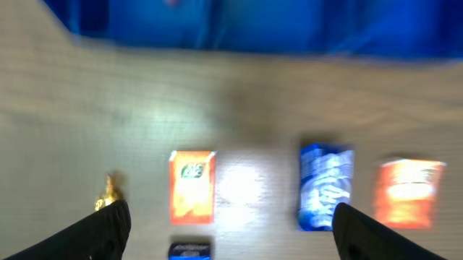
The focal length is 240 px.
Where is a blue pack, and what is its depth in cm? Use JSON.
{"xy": [325, 187], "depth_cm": 21.6}
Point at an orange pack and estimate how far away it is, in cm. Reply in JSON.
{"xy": [193, 185], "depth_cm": 22.5}
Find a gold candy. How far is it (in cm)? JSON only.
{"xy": [109, 194], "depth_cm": 22.1}
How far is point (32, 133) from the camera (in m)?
0.21
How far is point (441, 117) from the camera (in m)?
0.24
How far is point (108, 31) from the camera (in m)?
0.21
